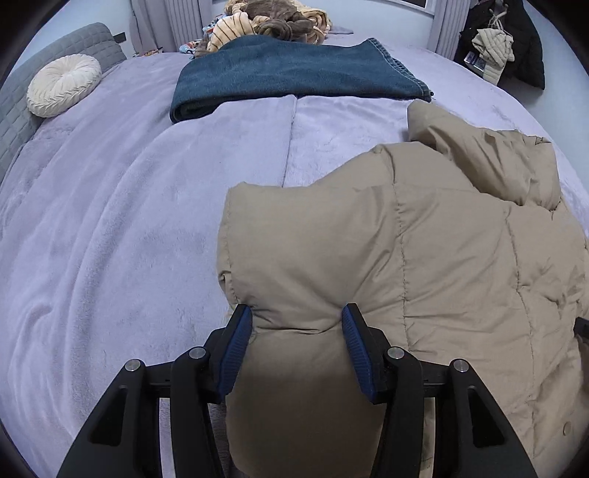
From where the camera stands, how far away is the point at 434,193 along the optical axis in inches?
5.16

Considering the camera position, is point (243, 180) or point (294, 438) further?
point (243, 180)

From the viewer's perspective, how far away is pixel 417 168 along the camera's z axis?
0.145 metres

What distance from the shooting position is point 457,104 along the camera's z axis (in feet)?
1.009

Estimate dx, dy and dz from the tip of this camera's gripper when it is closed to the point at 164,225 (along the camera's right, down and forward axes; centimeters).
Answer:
(-9.9, -5.3, 1.9)

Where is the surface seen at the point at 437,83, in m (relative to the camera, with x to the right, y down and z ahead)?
(0.362, -0.427, 0.371)

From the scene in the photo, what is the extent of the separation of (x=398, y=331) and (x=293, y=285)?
2.29 inches

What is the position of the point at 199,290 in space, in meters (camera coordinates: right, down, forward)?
(-0.059, 0.025, 0.128)

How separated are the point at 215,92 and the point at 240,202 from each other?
0.231 m

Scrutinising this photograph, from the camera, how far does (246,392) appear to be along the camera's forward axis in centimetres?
9.0

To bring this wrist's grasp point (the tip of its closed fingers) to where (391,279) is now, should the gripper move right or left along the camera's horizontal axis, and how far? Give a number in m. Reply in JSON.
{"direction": "right", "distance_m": 0.050}

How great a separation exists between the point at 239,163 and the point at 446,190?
0.565ft

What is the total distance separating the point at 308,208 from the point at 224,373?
0.090 m

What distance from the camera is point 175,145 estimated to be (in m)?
0.196

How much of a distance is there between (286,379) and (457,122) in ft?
0.819

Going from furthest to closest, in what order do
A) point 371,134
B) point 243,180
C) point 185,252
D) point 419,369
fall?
point 371,134
point 243,180
point 185,252
point 419,369

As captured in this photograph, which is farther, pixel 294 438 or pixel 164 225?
pixel 164 225

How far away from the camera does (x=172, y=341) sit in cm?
10.8

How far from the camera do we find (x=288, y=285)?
0.106 metres

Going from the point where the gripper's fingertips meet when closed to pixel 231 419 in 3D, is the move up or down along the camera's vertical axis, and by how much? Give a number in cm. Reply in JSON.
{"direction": "down", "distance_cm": 4.8}

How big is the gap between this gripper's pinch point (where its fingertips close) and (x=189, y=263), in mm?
75

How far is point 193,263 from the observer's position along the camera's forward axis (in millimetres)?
137

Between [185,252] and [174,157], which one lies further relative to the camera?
[174,157]

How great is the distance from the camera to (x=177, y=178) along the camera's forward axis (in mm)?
174

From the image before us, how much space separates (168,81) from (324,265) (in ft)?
1.554

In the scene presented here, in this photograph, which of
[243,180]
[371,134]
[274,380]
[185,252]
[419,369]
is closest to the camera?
[419,369]

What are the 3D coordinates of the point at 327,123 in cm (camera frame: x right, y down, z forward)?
(3.6, -14.3, 22.5)
